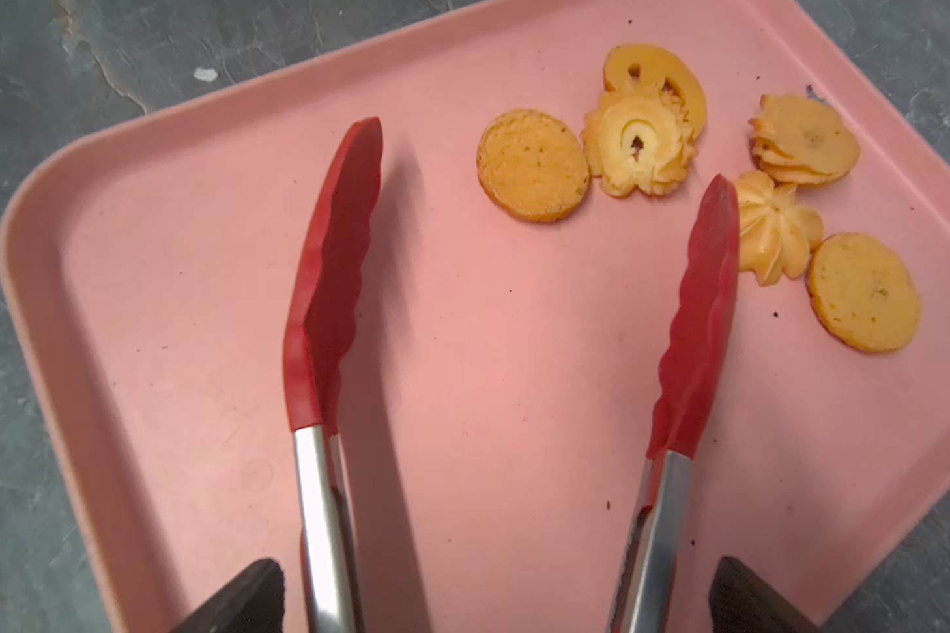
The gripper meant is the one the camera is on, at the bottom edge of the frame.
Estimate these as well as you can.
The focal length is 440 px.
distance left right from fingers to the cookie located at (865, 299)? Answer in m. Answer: 0.131 meters to the right
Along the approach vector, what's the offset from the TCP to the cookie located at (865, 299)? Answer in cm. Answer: 8.6 centimeters
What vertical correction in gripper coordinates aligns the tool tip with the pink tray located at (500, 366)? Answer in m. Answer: 0.020 meters up
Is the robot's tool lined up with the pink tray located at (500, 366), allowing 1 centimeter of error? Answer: nope
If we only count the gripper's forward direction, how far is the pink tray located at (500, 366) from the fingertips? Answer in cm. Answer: 5.9 centimeters
